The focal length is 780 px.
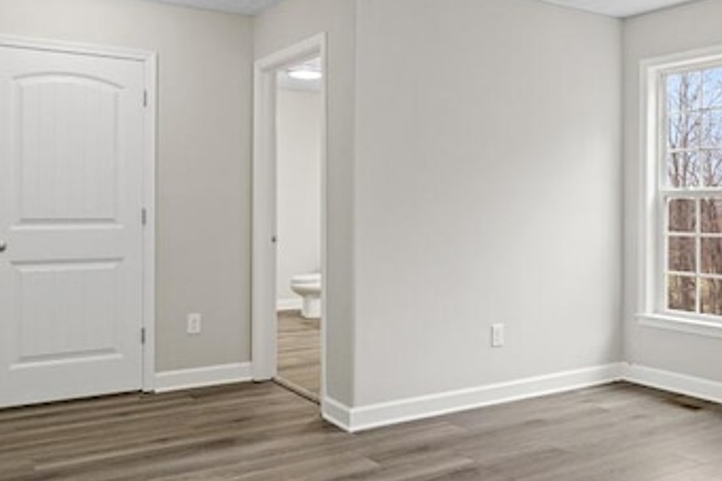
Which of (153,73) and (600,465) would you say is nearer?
(600,465)

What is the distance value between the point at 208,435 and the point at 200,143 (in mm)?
1937

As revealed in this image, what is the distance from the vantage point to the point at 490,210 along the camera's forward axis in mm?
4544

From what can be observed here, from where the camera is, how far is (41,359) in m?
4.78

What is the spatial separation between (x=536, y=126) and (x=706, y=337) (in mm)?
1645

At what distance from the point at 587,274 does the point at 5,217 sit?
351 cm

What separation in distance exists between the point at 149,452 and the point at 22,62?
92.7 inches

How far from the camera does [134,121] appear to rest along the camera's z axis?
4932 mm

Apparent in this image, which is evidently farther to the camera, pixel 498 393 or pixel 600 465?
pixel 498 393

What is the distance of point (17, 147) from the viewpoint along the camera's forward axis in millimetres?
4651

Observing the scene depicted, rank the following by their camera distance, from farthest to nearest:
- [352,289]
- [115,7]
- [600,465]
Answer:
[115,7] → [352,289] → [600,465]

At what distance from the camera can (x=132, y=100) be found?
4.92 meters

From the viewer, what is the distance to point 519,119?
464 cm

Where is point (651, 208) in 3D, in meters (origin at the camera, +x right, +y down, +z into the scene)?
(1.91, -0.21, 4.95)

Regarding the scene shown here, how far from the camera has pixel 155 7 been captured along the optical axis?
496 cm

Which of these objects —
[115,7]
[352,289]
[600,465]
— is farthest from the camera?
[115,7]

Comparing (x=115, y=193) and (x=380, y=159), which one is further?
(x=115, y=193)

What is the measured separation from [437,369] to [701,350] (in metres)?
1.65

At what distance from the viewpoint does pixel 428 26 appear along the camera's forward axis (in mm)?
4277

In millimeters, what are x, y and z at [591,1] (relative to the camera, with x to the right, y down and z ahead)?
(1429, -1483, 4627)

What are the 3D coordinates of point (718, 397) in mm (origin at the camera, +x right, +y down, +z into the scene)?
(2119, 928, 4472)

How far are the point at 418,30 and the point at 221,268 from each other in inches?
81.6

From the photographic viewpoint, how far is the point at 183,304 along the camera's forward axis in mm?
5139
